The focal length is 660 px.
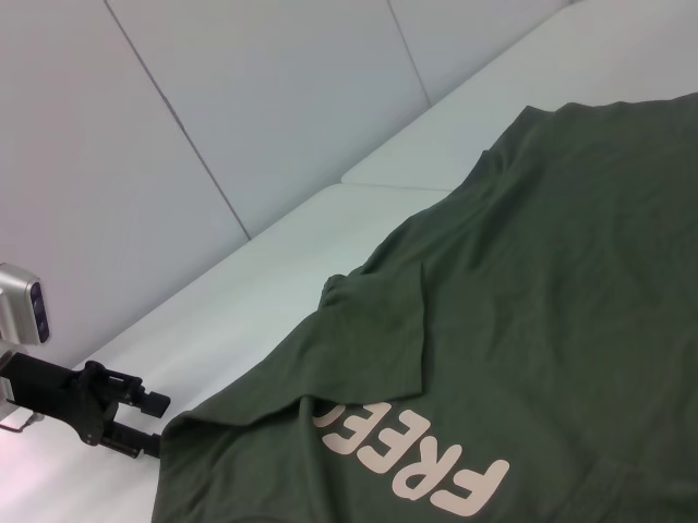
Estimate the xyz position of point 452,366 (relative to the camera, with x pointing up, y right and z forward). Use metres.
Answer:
(-0.077, 0.073, 0.501)

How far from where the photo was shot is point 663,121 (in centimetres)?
66.9

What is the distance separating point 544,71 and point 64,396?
0.79 meters

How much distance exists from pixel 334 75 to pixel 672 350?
2.469 ft

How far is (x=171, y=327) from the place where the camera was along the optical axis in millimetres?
848

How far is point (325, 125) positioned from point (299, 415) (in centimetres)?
63.7

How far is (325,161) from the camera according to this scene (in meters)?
1.05

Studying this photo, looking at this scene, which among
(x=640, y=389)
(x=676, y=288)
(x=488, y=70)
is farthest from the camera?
(x=488, y=70)

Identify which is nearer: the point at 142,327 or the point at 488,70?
the point at 142,327

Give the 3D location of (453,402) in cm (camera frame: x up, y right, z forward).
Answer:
(-9.8, 6.9, 46.9)

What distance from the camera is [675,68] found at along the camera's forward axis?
77.4 centimetres

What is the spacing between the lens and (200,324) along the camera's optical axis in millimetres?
814

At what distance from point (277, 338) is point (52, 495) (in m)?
0.26

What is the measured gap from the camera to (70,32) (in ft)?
2.72

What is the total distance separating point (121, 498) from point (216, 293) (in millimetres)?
340

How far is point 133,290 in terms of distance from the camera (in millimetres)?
926

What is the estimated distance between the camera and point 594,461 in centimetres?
37.4

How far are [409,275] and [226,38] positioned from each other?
504 millimetres

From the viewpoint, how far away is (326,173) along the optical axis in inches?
41.71

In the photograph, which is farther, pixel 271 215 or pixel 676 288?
pixel 271 215

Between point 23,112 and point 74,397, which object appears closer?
point 74,397

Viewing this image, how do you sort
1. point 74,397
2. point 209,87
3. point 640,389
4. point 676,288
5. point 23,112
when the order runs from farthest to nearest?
point 209,87 → point 23,112 → point 74,397 → point 676,288 → point 640,389

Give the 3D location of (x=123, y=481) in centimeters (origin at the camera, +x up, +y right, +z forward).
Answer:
(-19.4, -20.7, 59.7)
